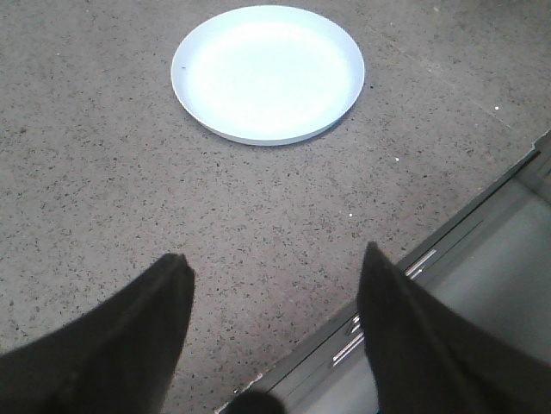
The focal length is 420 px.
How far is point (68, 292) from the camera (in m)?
0.30
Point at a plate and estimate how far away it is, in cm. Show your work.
Location: (267, 75)
Opposite edges: (171, 75), (364, 75)
Apparent span = 364 - 171 = 193 px
Actual span: about 18.2 cm
Distance = focal length * actual span / apparent span = 420 * 18.2 / 193 = 39.6 cm
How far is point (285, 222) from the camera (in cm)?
33.4
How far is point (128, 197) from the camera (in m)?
0.35
